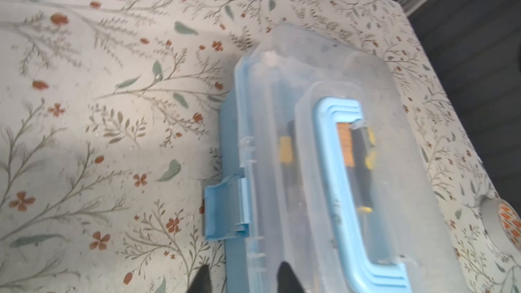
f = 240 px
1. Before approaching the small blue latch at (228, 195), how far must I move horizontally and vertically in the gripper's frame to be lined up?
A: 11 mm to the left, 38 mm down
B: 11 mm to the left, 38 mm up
A
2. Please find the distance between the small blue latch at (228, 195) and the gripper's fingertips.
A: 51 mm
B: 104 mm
B
